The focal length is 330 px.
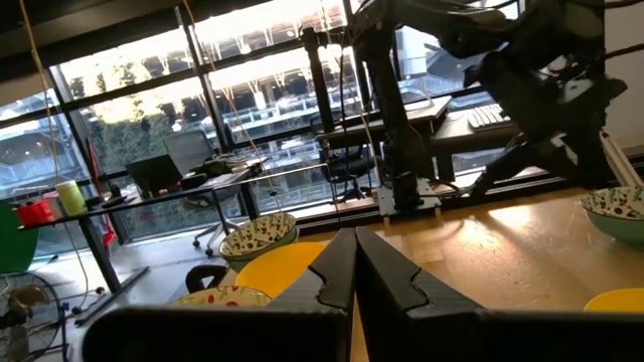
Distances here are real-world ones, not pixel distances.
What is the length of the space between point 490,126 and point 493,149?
8.4 centimetres

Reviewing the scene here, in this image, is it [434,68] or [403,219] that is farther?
[434,68]

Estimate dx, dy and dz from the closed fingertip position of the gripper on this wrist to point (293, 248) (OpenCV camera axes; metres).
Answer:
(-0.052, 0.066, 0.319)

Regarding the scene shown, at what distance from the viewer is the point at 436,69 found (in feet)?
10.24

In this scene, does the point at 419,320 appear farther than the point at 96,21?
No

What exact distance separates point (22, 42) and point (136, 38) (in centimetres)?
108.7

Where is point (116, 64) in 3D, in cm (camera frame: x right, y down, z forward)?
(-210.2, -120.3, 324.2)

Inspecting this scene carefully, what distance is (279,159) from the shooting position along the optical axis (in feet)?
11.10

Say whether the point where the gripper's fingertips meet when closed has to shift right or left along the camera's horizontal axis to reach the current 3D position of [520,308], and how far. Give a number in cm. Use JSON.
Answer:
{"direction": "right", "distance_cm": 22.4}

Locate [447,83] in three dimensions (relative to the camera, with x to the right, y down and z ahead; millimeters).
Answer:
(1187, -973, 3144)

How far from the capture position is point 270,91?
3.24 m

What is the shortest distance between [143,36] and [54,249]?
2421mm

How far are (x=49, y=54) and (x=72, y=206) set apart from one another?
211.3 cm

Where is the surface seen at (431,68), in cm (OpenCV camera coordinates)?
(102.4, -111.2, 312.3)

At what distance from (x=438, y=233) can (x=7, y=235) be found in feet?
10.52

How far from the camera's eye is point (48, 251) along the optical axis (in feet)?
11.25

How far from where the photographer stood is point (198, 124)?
334.9 centimetres

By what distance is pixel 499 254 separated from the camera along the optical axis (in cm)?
50.0

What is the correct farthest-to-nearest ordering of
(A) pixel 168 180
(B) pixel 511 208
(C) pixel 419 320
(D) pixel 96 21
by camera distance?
(D) pixel 96 21 > (A) pixel 168 180 > (B) pixel 511 208 > (C) pixel 419 320

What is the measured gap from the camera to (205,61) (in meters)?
3.20

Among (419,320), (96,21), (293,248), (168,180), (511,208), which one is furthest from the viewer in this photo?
(96,21)

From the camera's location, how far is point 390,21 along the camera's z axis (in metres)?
0.59

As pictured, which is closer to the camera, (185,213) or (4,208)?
(4,208)

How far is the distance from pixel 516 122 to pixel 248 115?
3109 millimetres

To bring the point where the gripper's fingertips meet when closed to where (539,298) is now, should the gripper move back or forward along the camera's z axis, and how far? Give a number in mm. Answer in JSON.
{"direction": "forward", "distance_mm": 287}

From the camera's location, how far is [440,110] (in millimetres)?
1309

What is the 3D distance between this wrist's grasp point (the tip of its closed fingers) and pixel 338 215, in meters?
0.65
